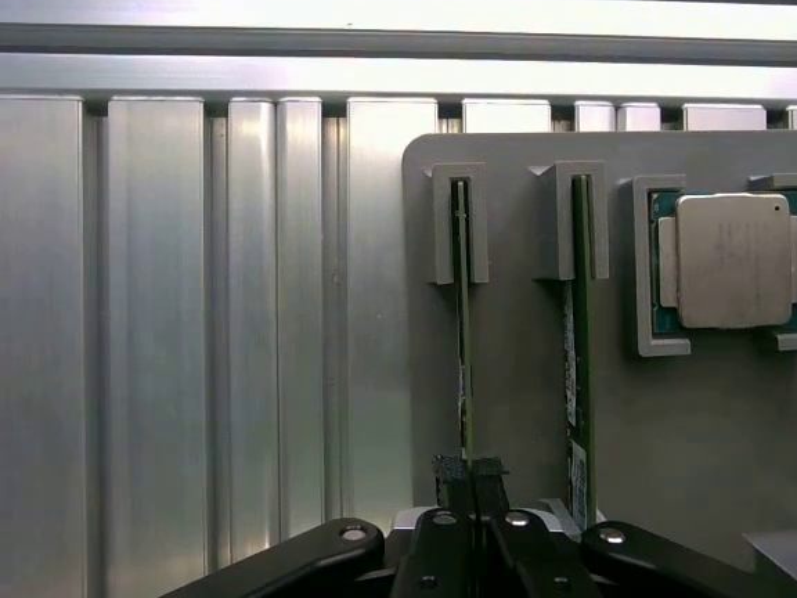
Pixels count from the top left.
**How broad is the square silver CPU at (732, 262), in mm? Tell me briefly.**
That'd be about 39 mm.

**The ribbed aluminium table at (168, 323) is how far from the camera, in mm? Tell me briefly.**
About 182 mm.

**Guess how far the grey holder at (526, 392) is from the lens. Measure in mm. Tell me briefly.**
Maybe 182 mm.

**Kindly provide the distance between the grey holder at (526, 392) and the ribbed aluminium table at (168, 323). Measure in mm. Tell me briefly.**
About 123 mm.

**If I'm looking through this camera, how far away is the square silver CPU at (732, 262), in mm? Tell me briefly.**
Close to 173 mm.

